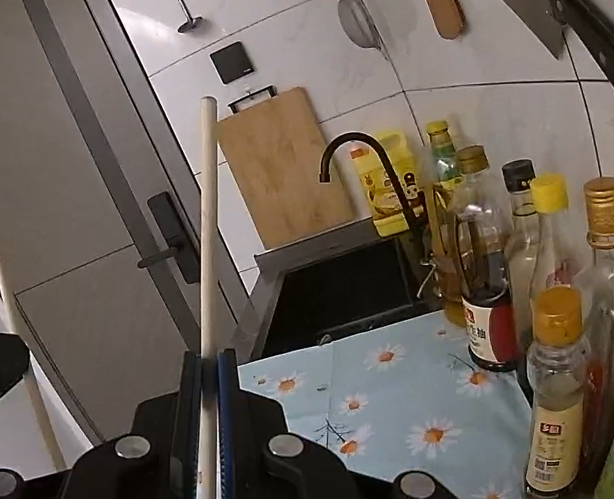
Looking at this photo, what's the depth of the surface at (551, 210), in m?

The depth is 0.289 meters.

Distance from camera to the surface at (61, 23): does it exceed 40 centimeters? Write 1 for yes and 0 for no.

1

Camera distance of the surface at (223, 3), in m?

It's 0.944 meters away.

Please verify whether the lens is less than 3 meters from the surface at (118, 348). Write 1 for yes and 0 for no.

1

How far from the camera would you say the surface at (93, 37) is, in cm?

Looks like 99.0 centimeters.

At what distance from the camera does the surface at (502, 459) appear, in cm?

About 35.2 centimeters.

